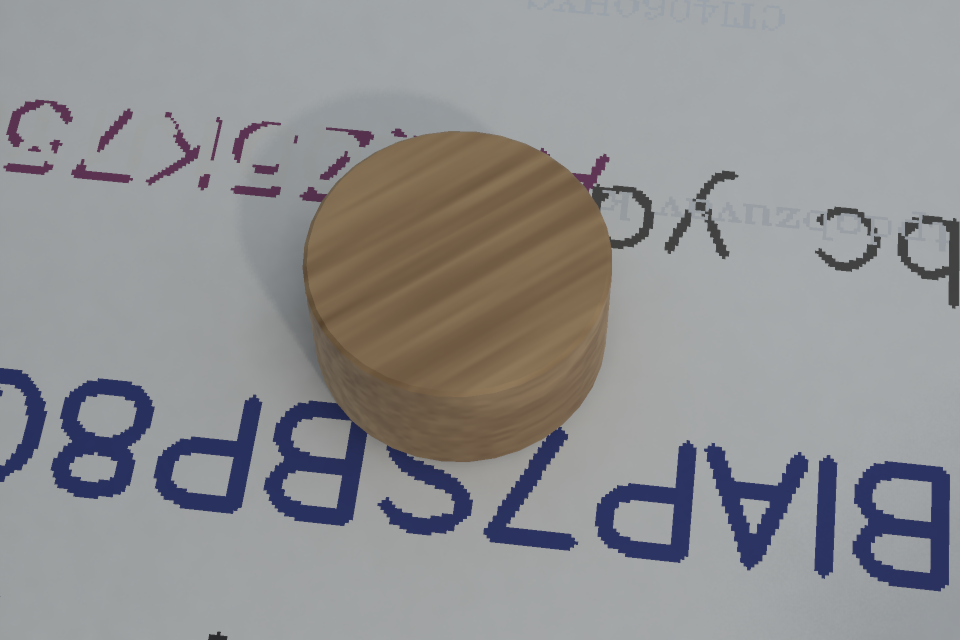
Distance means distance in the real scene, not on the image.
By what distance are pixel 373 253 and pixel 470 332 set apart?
0.024 metres

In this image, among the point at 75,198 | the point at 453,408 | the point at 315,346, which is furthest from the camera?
the point at 75,198

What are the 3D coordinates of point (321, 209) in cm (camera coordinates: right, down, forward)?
(-2.9, -2.0, 36.4)

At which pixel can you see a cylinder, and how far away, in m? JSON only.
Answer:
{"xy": [458, 294], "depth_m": 0.355}

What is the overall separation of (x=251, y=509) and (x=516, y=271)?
6.5cm

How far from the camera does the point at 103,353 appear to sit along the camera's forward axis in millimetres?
382

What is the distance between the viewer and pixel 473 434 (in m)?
0.359

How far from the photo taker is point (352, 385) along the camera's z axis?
1.175ft

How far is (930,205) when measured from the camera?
0.395 metres

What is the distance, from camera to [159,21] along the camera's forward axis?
420 mm

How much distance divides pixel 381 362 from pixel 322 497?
0.108 feet

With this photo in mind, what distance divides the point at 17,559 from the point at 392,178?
96mm

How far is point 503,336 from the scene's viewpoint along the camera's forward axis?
350 millimetres

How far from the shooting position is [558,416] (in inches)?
14.47

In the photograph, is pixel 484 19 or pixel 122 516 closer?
pixel 122 516

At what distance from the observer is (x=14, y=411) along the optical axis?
37.6 centimetres

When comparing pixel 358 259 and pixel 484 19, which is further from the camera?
pixel 484 19

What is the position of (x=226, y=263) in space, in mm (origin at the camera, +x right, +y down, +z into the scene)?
(-49, -11, 391)
